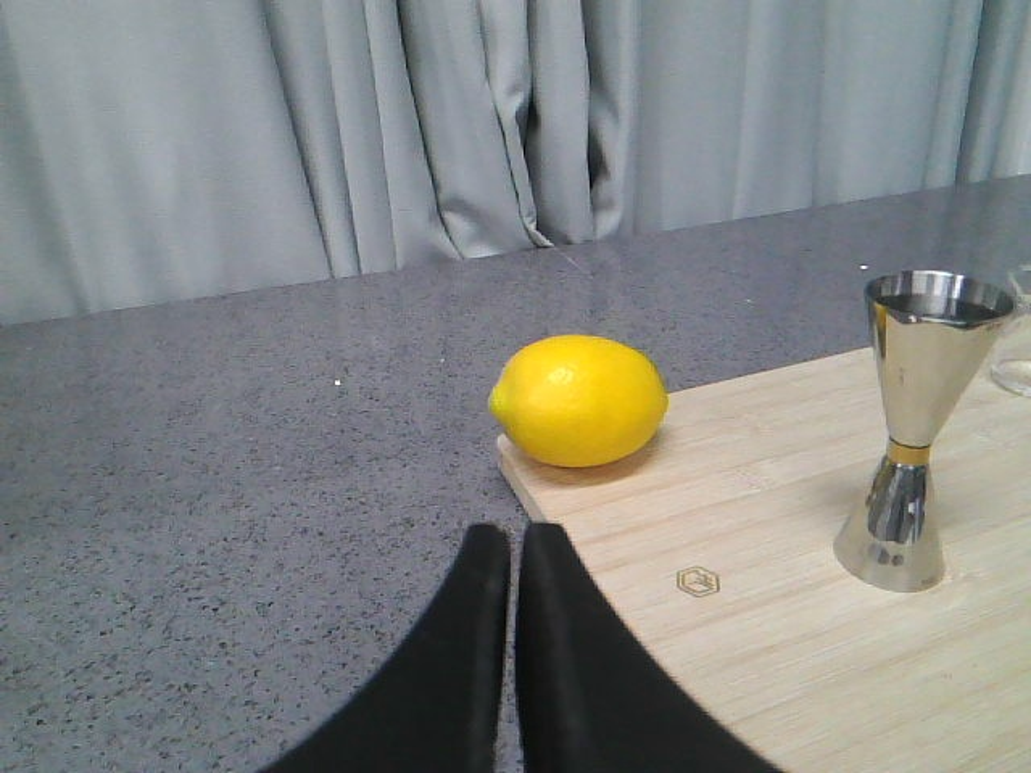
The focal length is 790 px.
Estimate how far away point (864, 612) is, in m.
0.301
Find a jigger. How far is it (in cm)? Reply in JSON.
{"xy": [936, 321], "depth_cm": 26.2}
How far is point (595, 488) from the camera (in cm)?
37.7
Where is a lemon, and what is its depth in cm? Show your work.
Pixel: (577, 401)
Endpoints: (490, 400), (667, 400)
Apparent span = 667 - 490 = 177 px
True span: about 8.5 cm
Distance = focal length * true span / apparent span = 790 * 8.5 / 177 = 37.9 cm
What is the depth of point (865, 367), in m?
0.472
